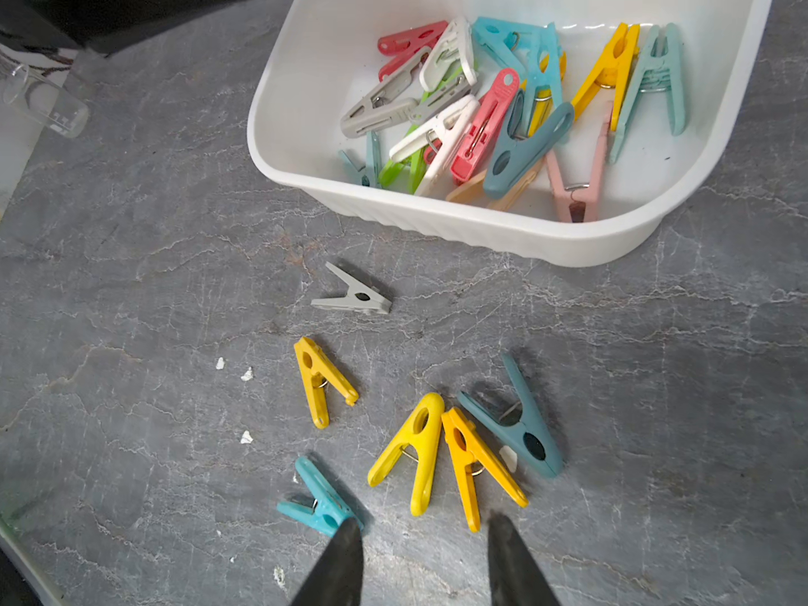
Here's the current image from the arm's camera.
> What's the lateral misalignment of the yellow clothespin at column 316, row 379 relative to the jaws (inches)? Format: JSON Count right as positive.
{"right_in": -2.6}
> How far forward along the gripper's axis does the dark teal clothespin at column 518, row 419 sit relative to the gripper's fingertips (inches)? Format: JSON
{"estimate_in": 3.7}
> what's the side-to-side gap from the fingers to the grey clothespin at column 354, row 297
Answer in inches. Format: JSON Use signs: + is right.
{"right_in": -1.6}
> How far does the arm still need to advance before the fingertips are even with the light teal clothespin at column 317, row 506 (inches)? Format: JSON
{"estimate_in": 3.6}
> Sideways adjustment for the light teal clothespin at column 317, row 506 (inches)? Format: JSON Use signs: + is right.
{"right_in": -2.3}
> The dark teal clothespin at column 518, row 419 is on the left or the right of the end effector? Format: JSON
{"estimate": "right"}
